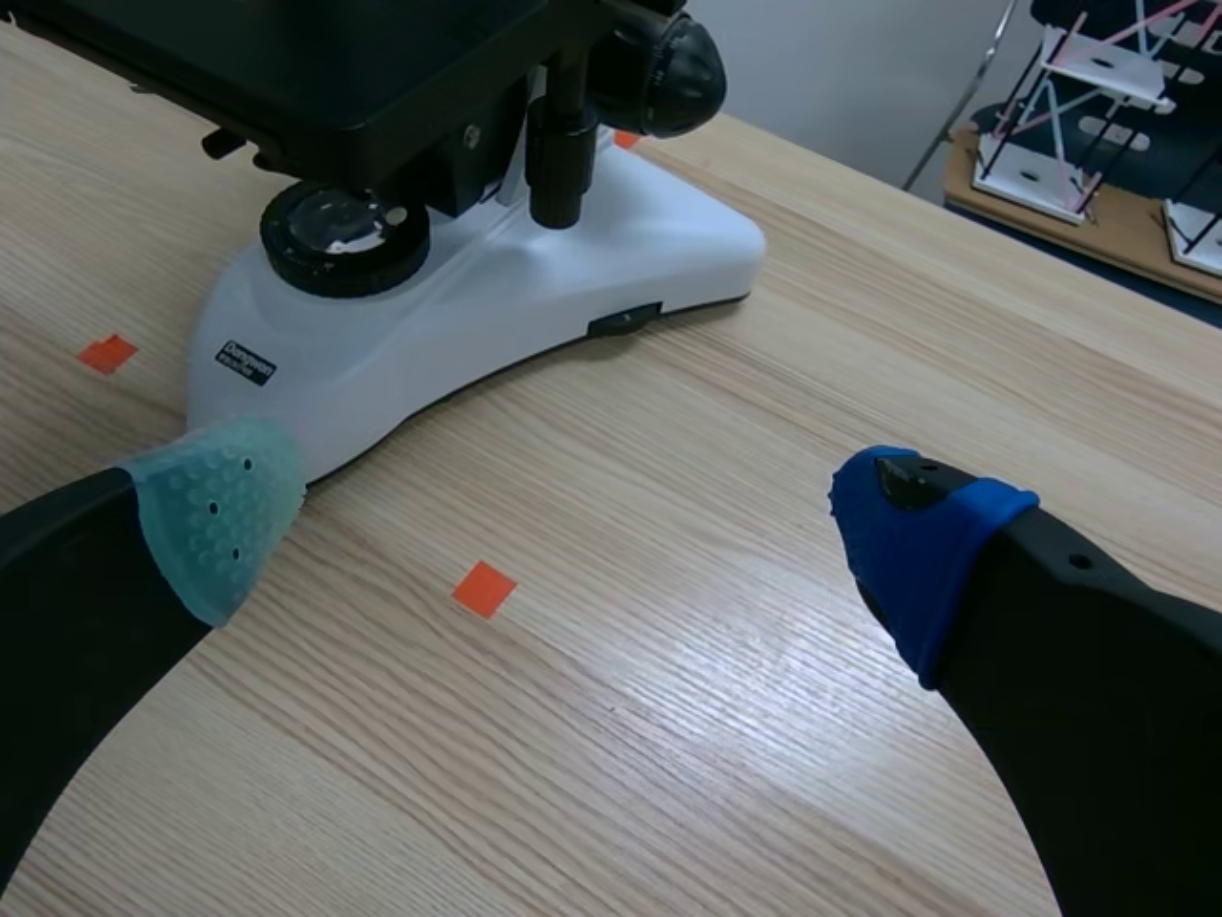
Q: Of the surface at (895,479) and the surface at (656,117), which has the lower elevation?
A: the surface at (656,117)
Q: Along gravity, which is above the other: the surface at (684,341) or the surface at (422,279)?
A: the surface at (422,279)
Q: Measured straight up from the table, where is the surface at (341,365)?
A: 6.1 cm
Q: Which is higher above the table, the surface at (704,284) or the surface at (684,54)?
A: the surface at (684,54)
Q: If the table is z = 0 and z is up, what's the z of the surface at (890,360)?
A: 0.0 cm
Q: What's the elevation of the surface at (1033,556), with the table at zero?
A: 22.5 cm
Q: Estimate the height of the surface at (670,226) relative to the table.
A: 5.4 cm
